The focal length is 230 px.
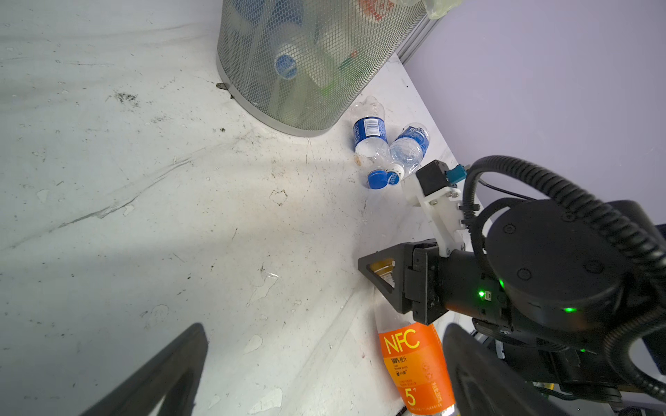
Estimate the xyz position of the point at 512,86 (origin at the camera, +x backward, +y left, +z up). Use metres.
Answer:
(-0.593, -0.473, 0.280)

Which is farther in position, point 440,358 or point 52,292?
point 440,358

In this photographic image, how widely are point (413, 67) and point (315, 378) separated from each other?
87.7 centimetres

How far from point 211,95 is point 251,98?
54mm

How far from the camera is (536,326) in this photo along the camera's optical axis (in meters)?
0.169

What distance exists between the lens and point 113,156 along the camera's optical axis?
0.227 meters

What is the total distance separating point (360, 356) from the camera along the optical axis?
0.879 feet

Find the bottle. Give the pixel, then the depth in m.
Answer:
[415,364], 0.243 m

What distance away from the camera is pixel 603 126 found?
48.4 centimetres

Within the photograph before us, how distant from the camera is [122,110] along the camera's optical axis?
24.9 centimetres

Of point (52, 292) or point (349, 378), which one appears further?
point (349, 378)

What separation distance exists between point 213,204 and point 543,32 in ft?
2.558

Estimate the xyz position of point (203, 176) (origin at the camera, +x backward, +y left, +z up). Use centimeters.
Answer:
(-26.4, 13.9, 3.0)

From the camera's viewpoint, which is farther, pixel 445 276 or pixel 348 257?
pixel 348 257

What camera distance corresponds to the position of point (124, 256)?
0.655 ft

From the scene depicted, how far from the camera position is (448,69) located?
0.709 metres

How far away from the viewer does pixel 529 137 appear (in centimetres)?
57.9

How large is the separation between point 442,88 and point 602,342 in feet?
2.432
